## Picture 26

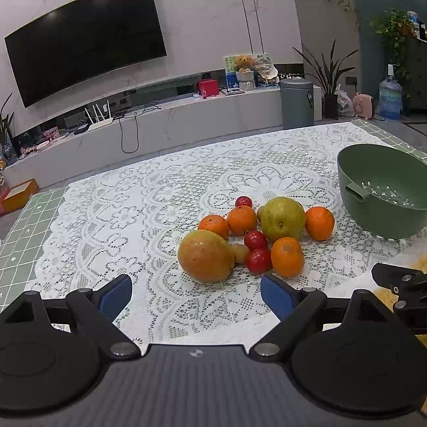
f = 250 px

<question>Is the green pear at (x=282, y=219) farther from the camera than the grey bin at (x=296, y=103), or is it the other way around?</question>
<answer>the grey bin</answer>
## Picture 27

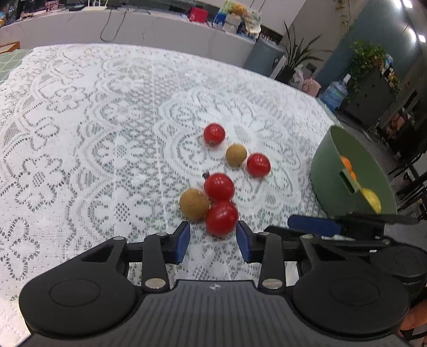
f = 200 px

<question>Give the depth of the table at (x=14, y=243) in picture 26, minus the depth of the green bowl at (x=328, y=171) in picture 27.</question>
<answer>22.5 cm</answer>
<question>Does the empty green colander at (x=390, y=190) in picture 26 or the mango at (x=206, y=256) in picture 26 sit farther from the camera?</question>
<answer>the empty green colander</answer>
